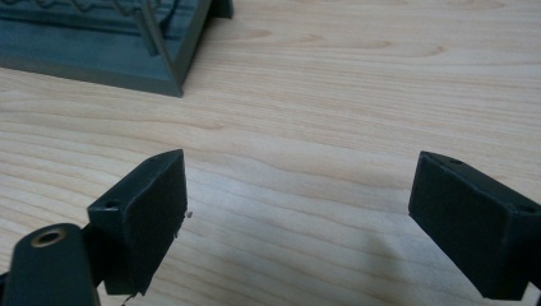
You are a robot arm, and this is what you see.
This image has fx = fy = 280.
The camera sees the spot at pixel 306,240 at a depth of 11.6 cm.
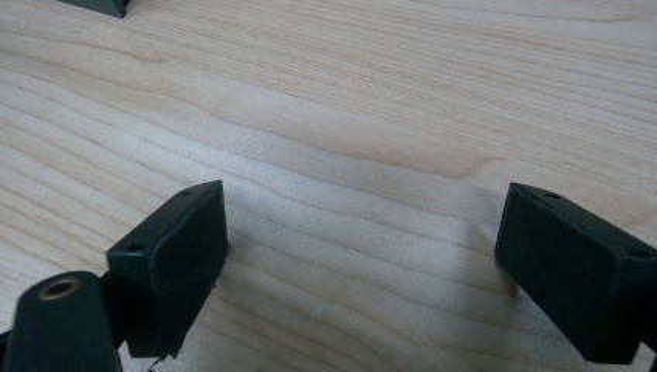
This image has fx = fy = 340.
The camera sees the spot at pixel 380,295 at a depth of 9.7 cm.
